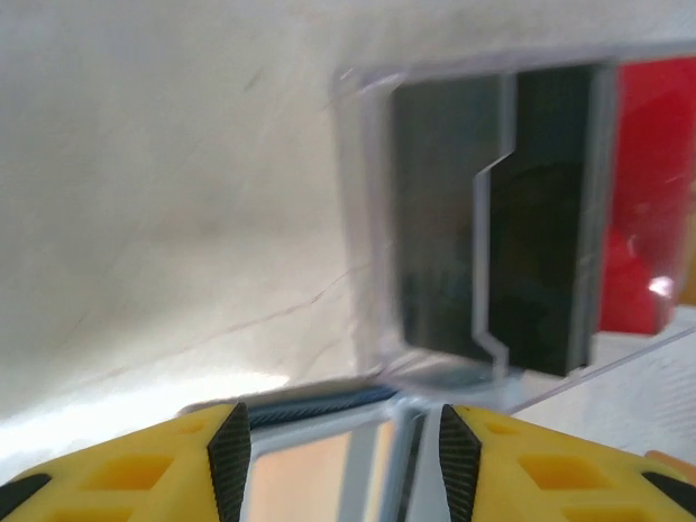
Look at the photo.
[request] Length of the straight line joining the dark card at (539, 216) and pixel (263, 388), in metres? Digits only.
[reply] 0.096
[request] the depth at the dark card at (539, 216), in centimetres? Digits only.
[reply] 12.0
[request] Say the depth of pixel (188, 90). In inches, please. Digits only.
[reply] 4.2
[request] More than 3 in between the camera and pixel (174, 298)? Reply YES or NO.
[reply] YES.
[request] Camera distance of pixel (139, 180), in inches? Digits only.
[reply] 4.1
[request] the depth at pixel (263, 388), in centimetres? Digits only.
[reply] 13.7
